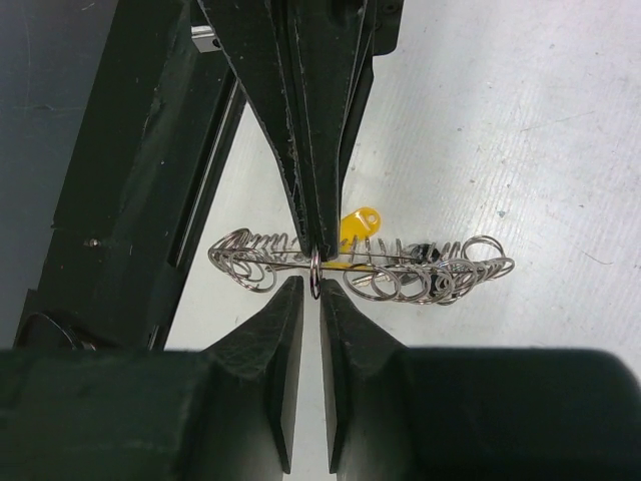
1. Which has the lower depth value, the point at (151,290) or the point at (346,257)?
The point at (346,257)
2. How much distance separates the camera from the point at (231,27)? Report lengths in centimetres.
9.9 cm
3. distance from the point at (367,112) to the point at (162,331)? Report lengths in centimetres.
25.8 cm
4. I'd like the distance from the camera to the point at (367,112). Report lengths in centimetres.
30.9 cm
